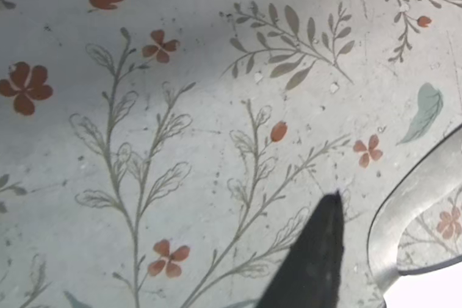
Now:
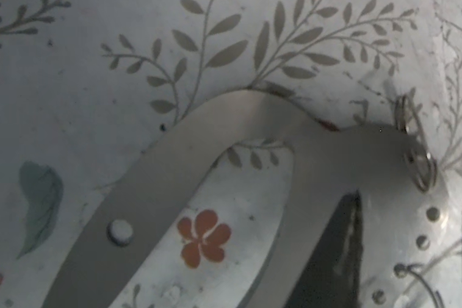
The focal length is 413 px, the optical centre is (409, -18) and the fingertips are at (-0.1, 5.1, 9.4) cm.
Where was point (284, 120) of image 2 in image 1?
out of view
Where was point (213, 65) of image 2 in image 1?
out of view
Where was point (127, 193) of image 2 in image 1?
out of view
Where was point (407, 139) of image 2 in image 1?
out of view
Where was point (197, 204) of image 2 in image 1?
out of view
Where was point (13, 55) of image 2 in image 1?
[445, 15]
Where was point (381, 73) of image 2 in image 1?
out of view
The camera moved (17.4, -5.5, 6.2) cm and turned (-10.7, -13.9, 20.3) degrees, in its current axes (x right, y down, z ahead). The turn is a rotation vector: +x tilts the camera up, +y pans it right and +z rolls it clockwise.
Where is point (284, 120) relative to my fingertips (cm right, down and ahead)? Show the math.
In image 1: out of view, so can't triangulate
Estimated depth ≈ 11.8 cm
Right of the camera ≈ -3.6 cm
Down from the camera ≈ 3.7 cm
Offset = (right, down, depth) − fingertips = (-3.6, 3.7, 11.8) − (-0.1, 5.1, 9.4) = (-3.5, -1.4, 2.4) cm
Is that point where the fingertips would close? no
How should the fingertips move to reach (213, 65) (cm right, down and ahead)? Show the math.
In image 1: out of view, so can't triangulate
Estimated depth ≈ 12.0 cm
Right of the camera ≈ -5.7 cm
Down from the camera ≈ 2.2 cm
Offset = (right, down, depth) − fingertips = (-5.7, 2.2, 12.0) − (-0.1, 5.1, 9.4) = (-5.6, -2.9, 2.6) cm
Is that point where the fingertips would close? no
